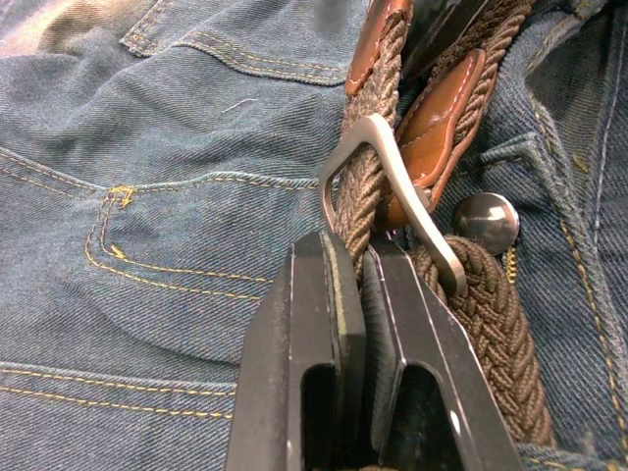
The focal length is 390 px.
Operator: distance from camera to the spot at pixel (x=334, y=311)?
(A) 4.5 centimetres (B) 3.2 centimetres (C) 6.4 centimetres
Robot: C
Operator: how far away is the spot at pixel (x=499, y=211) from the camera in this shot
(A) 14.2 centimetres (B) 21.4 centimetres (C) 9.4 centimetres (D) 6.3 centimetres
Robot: C
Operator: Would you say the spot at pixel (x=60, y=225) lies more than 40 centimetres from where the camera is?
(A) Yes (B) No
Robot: B
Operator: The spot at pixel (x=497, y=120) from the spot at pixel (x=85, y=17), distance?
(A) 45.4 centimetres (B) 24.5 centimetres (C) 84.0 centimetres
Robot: B
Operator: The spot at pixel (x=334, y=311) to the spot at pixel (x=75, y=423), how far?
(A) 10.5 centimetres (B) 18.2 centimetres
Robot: A
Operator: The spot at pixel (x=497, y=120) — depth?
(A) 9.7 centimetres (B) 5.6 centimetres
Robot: A
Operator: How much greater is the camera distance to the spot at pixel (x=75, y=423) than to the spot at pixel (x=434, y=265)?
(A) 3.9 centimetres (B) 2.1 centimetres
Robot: A
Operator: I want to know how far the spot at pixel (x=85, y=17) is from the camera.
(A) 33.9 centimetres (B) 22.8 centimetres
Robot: B
